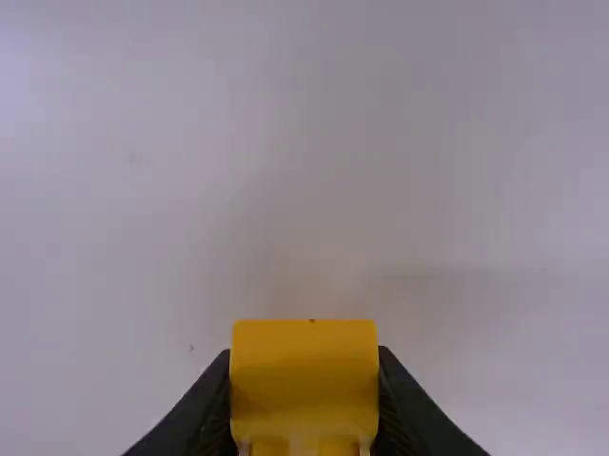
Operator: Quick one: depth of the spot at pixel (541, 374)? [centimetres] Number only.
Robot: 12.7
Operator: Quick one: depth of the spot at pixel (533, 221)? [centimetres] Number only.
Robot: 10.8
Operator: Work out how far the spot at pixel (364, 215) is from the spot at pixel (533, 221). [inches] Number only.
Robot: 1.9
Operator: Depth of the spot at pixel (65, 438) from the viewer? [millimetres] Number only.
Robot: 144
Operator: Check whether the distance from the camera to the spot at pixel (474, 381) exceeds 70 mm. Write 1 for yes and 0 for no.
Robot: 1
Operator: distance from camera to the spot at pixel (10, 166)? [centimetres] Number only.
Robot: 10.7
